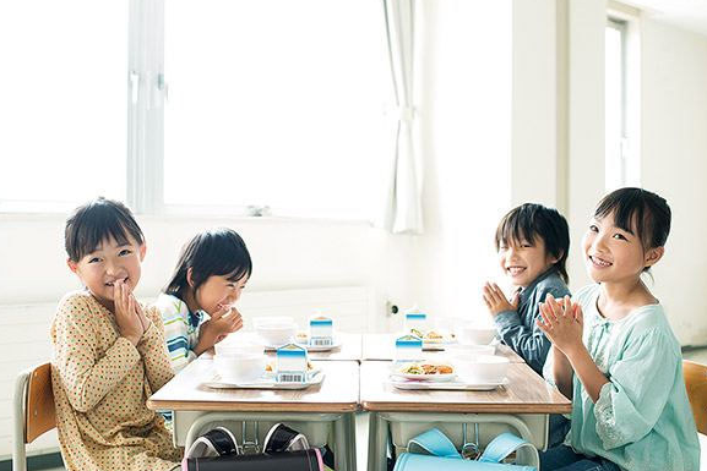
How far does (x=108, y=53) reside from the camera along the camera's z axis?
2.76 metres

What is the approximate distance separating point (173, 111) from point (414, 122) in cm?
144

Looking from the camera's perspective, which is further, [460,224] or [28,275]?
[460,224]

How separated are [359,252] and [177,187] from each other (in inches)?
42.9

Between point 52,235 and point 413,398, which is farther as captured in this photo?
point 52,235

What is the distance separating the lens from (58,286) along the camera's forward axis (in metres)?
2.55

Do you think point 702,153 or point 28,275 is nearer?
point 28,275

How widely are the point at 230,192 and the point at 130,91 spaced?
2.32 feet

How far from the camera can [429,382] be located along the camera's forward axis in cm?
137

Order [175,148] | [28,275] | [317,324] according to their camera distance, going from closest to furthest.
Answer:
[317,324], [28,275], [175,148]

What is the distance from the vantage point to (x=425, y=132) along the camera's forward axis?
3612 mm

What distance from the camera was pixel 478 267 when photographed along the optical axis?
125 inches

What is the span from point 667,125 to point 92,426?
460 centimetres

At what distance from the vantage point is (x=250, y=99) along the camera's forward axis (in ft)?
10.5

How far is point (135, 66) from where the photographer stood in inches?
109

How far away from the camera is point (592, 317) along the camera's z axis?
1.56 meters

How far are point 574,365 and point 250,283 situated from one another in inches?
78.4

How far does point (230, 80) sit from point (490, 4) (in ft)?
4.59

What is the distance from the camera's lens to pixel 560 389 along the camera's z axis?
1564 mm

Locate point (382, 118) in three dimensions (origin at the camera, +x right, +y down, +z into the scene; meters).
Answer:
(0.18, -0.70, 3.58)

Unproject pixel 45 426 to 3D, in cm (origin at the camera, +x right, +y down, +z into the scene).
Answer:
(-74, 46, 144)

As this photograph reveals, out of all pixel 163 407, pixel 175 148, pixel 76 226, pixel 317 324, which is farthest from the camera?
pixel 175 148

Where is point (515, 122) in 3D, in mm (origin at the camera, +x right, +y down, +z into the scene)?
(801, -558, 2964)
